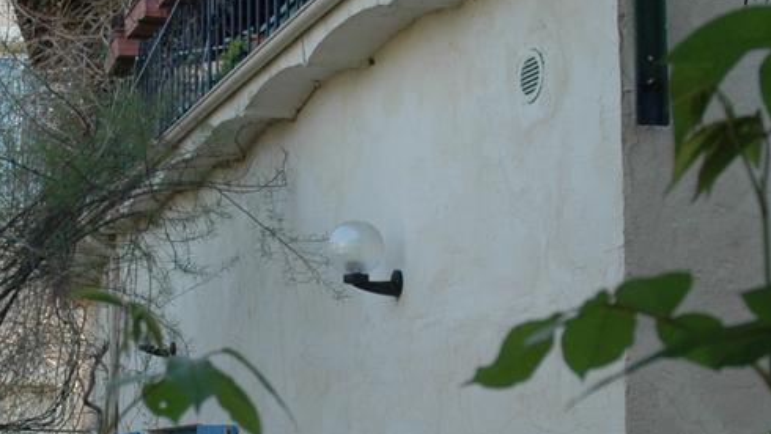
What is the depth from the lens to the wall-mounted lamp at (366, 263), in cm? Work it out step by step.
Edge pixels: (345, 222), (393, 301)
Physical span parallel to the image plane ≈ 33.0 cm
Apparent span = sqrt((393 - 345)^2 + (301 - 222)^2) = 92 px
Focal length ≈ 1640 px
Depth = focal length * physical span / apparent span = 1640 * 33.0 / 92 = 588.3 cm
